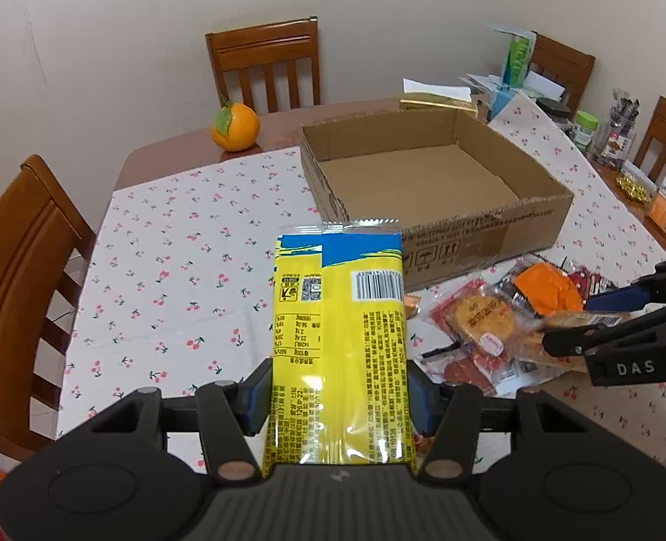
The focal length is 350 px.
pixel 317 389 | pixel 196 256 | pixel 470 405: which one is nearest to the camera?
pixel 470 405

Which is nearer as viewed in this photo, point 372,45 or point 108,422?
point 108,422

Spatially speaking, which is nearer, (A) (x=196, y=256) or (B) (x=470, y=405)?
(B) (x=470, y=405)

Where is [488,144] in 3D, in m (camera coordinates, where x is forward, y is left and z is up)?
(0.434, -0.213, 0.176)

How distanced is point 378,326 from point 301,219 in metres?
0.282

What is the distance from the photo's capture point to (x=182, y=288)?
343 millimetres

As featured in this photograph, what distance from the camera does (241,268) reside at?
358mm

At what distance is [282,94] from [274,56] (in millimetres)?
163

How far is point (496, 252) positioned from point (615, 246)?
0.220 metres

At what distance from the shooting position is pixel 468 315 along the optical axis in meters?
0.279

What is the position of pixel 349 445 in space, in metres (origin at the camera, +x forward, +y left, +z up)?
(0.119, -0.006, -0.065)

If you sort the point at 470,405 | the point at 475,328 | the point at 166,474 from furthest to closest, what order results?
the point at 475,328, the point at 470,405, the point at 166,474

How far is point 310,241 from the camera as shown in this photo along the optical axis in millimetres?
180

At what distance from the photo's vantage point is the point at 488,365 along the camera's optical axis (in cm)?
25.2

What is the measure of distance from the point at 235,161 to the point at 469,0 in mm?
1320

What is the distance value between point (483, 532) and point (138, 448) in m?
0.068

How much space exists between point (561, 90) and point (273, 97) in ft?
3.822

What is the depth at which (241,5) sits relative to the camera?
0.937 meters

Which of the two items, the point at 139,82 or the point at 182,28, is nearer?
the point at 182,28

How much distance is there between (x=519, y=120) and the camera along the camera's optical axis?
21.41 inches

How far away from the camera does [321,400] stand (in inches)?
5.13

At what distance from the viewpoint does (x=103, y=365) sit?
0.915 ft

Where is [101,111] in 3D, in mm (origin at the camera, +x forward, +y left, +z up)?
(1020, 871, 608)
